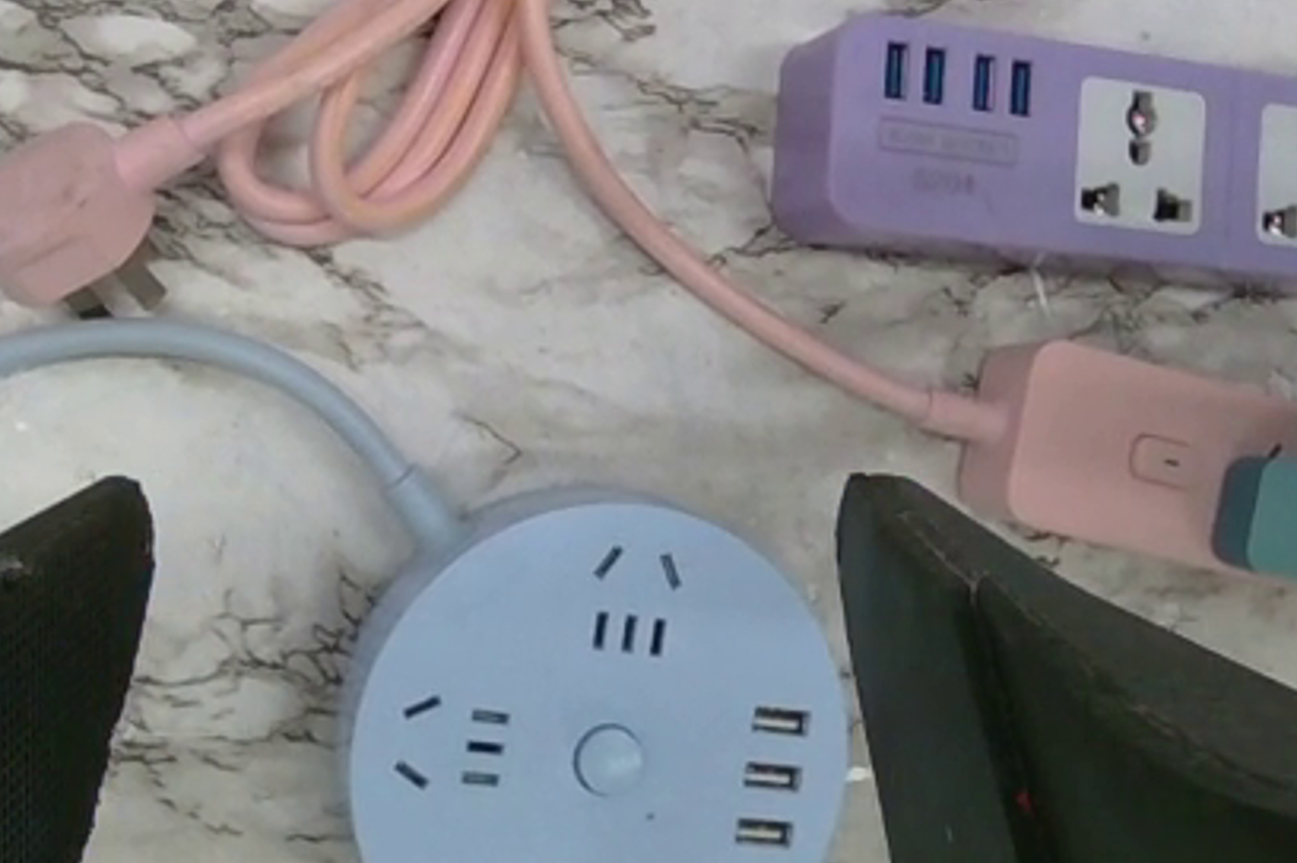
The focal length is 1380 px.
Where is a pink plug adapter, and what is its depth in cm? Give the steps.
Pixel: (1105, 467)
Opposite edges: (1203, 566), (1248, 387)
Size in pixels = sqrt((1248 - 1203)^2 + (566 - 387)^2) = 185 px
Real size: about 4.4 cm
Distance from the camera = focal length * real size / size in pixels = 1380 * 4.4 / 185 = 32.8 cm
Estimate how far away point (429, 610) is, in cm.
27.8
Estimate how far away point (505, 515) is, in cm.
29.4
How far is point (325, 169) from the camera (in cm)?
28.2
